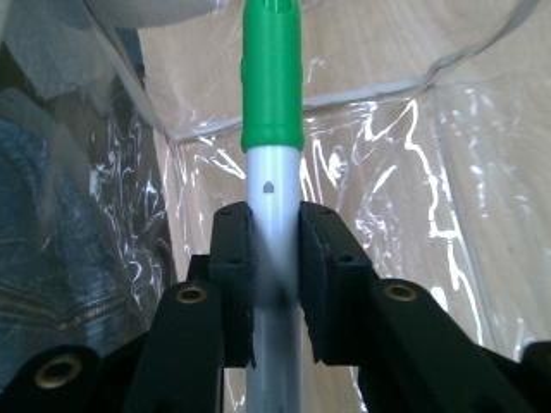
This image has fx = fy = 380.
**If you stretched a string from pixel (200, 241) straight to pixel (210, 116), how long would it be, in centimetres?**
9.6

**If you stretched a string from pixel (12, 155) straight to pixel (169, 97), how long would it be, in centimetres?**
15.8

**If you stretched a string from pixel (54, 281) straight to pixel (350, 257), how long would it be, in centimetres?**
26.9

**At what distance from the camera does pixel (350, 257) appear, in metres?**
0.078

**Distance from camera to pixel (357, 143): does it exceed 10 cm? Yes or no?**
yes

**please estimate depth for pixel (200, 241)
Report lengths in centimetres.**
26.9

